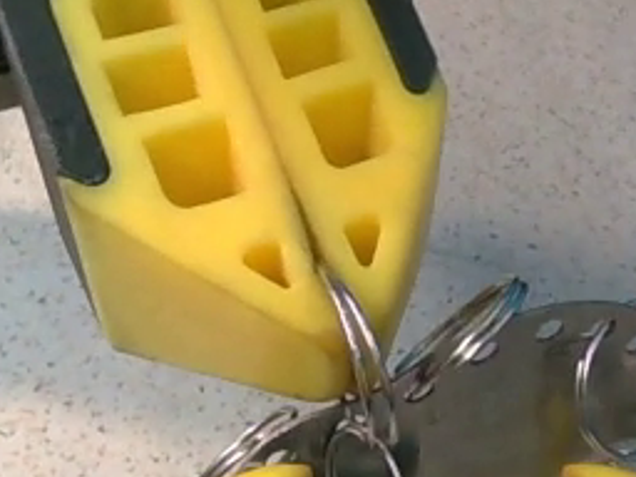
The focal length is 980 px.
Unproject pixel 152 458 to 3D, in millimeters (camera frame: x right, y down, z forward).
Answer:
(-61, 82, 383)

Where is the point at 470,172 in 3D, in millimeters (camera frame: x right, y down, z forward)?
(77, -33, 485)

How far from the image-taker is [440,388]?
0.126 m

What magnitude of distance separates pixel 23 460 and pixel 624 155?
316 mm

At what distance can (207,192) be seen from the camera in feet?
0.409

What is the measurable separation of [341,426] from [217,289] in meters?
0.023

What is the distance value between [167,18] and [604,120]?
16.61 inches

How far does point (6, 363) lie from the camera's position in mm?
412

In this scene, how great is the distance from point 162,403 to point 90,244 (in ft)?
0.948

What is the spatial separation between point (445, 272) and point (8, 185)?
0.700 feet

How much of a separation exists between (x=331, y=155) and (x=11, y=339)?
0.323m

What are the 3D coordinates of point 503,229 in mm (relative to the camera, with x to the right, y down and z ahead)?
(88, -4, 458)

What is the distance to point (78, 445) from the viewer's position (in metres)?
0.387

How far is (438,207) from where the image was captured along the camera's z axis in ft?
1.541

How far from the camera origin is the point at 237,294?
114 millimetres

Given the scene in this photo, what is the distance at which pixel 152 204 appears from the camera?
4.56 inches

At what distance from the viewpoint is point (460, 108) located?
519 mm

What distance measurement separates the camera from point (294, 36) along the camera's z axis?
0.127m
